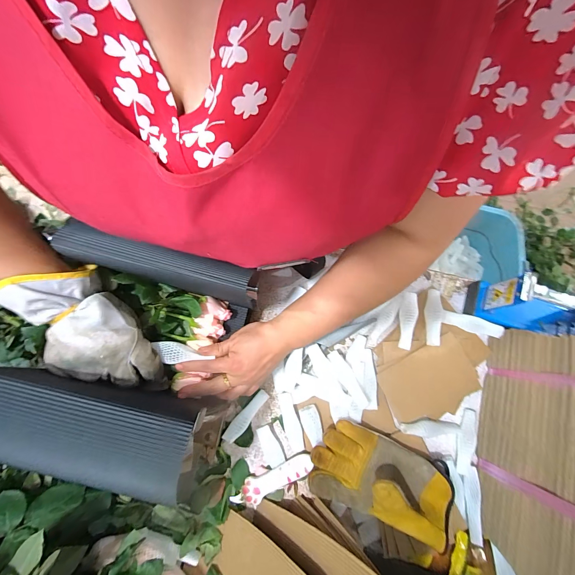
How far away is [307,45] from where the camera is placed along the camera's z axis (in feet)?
0.431

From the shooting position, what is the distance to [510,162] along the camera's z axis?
15.6 cm

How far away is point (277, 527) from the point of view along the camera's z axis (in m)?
0.385

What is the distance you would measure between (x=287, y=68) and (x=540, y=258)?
1828 millimetres

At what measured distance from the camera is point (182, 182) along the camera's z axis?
6.22 inches

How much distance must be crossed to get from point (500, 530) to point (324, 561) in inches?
9.07

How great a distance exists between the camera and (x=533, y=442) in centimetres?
36.0

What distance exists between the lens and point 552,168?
17.0 centimetres

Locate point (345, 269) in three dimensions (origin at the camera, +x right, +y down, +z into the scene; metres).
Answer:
(0.066, -0.021, 0.323)

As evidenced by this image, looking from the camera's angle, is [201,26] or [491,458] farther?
[491,458]

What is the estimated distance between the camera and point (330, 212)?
7.58 inches

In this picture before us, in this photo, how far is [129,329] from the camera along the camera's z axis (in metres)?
0.338

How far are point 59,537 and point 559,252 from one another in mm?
2331

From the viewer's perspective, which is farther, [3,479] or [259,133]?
[3,479]

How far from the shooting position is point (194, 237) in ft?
0.664

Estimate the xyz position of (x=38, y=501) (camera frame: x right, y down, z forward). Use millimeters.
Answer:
(-302, 260, 348)

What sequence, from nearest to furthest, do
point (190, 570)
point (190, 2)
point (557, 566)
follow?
1. point (190, 2)
2. point (557, 566)
3. point (190, 570)

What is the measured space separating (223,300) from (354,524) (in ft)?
1.232

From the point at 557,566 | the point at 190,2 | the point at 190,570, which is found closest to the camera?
the point at 190,2

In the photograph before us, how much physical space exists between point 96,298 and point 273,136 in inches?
11.56

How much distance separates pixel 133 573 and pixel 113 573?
20 mm

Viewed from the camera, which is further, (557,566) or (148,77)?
(557,566)

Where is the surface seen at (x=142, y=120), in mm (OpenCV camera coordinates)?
(-83, -95, 164)
